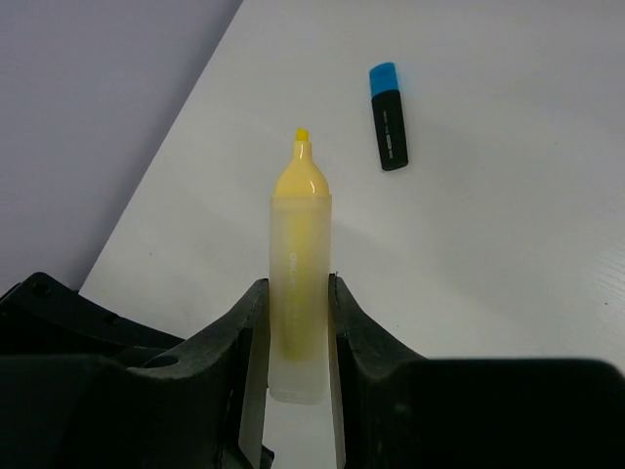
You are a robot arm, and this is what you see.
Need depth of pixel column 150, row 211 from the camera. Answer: About 50.1 cm from the camera.
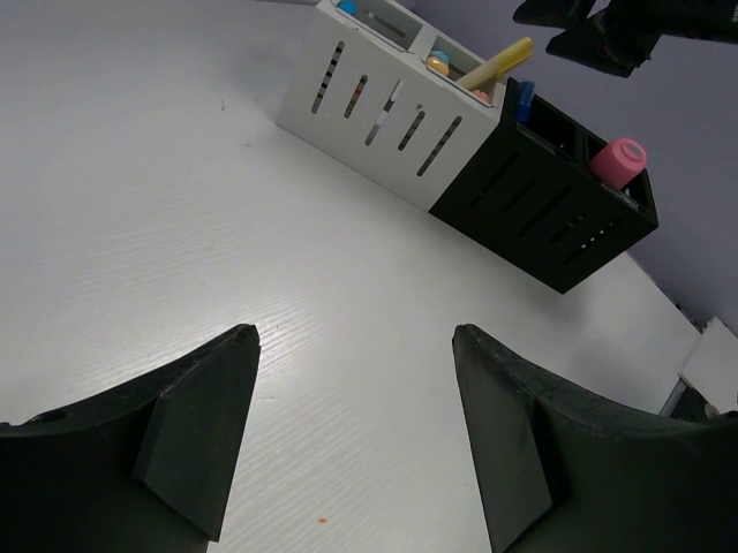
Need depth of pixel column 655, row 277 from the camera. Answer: About 69.7 cm from the camera.
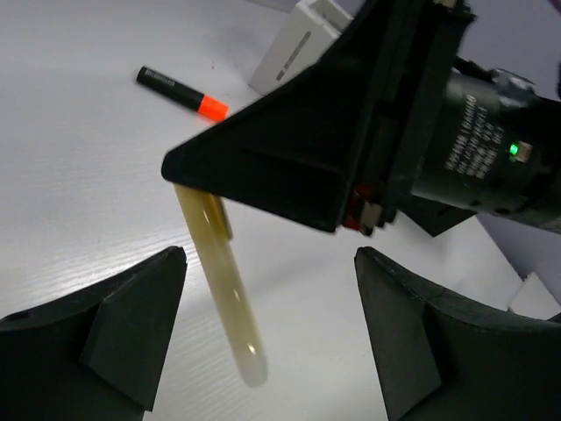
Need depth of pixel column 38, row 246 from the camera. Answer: About 24.3 cm from the camera.
